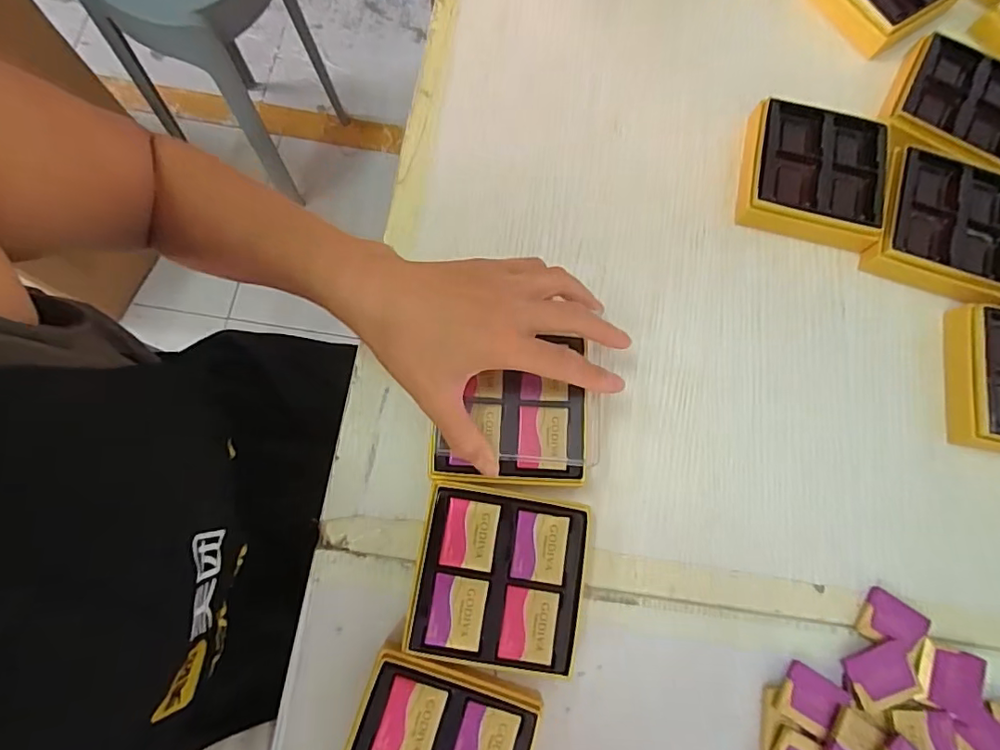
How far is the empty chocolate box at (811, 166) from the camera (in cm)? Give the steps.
Endpoints: (741, 157), (885, 191)
Real size ≈ 11.1 cm
Apparent size = √((885 - 741)² + (191 - 157)²) = 148 px
Focal length ≈ 530 px
Distance from the camera = focal length × real size / apparent size = 530 × 11.1 / 148 = 39.8 cm
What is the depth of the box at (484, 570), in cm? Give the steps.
Endpoints: (502, 490), (473, 665)
Real size ≈ 10.8 cm
Apparent size = √((502 - 473)² + (665 - 490)²) = 177 px
Distance from the camera = focal length × real size / apparent size = 530 × 10.8 / 177 = 32.3 cm
